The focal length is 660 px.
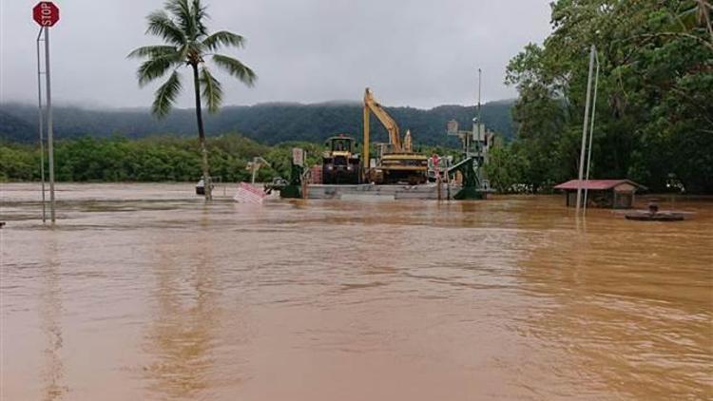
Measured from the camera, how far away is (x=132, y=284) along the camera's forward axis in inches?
287

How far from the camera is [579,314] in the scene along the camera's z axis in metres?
5.84

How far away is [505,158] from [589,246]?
30.0 m

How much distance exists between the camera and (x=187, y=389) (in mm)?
3852

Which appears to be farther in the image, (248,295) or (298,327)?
(248,295)

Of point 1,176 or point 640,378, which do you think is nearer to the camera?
point 640,378

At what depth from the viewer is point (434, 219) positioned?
56.6ft

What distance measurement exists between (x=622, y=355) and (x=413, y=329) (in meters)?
1.56

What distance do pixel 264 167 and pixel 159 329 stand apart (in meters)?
74.7

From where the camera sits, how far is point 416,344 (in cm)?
484

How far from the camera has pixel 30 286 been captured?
7.15m

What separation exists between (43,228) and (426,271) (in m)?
9.44

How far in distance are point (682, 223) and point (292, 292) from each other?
12435mm

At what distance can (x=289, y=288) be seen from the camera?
23.3 ft

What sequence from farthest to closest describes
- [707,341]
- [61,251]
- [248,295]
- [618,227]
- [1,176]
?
1. [1,176]
2. [618,227]
3. [61,251]
4. [248,295]
5. [707,341]

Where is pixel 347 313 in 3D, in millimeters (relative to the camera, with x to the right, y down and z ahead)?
(-80, 999, 5883)

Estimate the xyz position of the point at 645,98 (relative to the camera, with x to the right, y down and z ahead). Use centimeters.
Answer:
(1105, -390, 2533)

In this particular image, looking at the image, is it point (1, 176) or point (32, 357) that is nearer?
point (32, 357)

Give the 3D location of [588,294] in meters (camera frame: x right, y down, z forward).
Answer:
(2.38, 0.96, 6.80)

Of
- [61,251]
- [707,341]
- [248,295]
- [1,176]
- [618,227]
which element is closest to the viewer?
[707,341]

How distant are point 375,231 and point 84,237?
223 inches

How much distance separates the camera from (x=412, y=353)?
4598 millimetres

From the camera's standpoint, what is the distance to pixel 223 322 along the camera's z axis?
216 inches
